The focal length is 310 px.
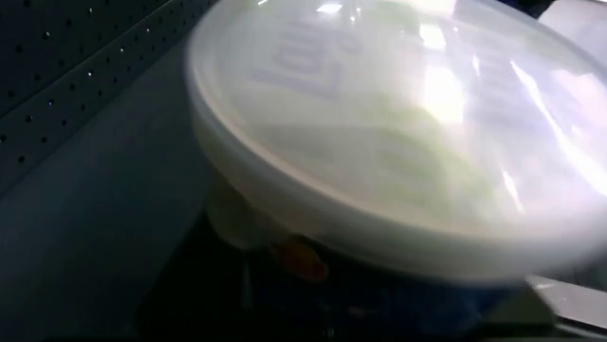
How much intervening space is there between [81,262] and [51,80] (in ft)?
0.555

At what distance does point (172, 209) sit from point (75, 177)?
0.097 meters

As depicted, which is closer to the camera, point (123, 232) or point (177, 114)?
point (123, 232)

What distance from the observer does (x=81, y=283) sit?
22.0cm

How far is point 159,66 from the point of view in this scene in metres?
0.402

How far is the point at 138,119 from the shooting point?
33.2cm

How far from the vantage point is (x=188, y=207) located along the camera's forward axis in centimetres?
26.6

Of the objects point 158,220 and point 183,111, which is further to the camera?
point 183,111

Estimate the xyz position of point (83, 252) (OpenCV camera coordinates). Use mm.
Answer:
(-163, 56, 234)

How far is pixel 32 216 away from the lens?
248 millimetres

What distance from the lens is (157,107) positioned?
347 mm

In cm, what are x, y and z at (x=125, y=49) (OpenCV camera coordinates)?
(-20.0, -14.6, 35.5)

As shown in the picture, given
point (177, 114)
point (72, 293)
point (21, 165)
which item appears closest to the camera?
point (72, 293)

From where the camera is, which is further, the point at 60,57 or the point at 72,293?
the point at 60,57

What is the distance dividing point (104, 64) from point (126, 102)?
0.043 metres

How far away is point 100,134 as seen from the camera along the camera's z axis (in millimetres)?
313

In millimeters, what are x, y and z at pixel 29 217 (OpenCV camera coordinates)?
(-215, 32, 247)

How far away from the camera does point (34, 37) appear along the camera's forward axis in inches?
10.10

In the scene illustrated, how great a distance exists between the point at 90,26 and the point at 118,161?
13.8 cm

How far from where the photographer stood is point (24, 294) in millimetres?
212

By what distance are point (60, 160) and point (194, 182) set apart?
12.8 cm

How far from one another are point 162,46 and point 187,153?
203 mm

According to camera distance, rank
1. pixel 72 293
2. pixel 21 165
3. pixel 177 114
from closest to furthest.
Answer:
pixel 72 293, pixel 21 165, pixel 177 114
